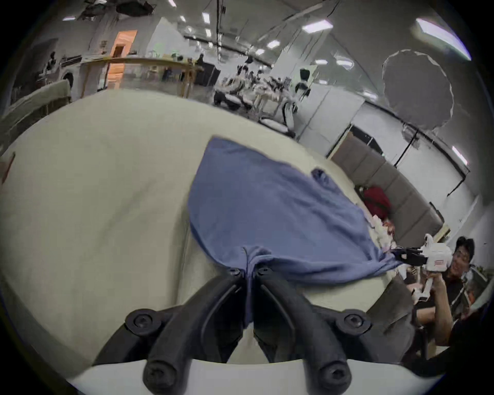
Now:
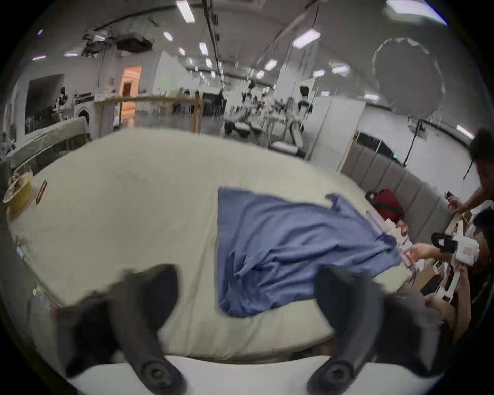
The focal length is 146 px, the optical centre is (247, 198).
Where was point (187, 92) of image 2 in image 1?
[180, 58]
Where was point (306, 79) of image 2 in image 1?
[306, 64]
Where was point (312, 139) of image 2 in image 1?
[304, 122]
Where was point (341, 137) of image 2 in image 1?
[334, 126]
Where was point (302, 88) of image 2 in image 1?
[302, 71]
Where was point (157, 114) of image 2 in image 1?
[145, 78]
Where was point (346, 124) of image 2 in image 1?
[341, 115]
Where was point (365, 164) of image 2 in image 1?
[358, 156]
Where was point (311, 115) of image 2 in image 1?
[306, 99]
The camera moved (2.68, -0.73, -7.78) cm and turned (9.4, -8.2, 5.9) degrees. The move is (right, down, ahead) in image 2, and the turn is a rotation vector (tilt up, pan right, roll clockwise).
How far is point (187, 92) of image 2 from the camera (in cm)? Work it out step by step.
Match in image 1: (180, 58)
Lens distortion: too large to triangulate
Depth by eye ~ 473.7 cm
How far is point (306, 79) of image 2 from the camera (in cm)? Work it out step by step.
Match in image 1: (306, 64)
Lens distortion: too large to triangulate
Depth by eye ~ 427.4 cm
